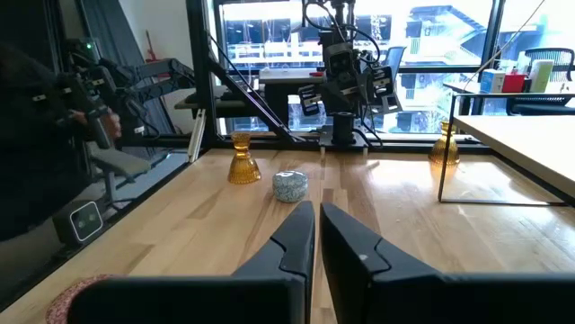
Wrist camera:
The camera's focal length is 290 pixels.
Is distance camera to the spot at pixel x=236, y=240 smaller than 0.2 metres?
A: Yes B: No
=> B
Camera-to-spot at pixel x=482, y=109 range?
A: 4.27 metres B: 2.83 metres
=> B
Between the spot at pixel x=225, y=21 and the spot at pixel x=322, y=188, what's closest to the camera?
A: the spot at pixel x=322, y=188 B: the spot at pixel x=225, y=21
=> A
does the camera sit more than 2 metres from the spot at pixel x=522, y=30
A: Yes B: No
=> A
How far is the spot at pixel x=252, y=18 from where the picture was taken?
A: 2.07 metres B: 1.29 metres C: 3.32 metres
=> C
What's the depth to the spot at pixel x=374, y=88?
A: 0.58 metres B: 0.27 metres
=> A
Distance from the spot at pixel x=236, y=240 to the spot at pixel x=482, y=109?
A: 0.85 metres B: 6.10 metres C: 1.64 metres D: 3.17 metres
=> D
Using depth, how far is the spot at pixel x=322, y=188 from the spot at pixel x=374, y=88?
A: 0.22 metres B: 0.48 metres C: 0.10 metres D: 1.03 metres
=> A
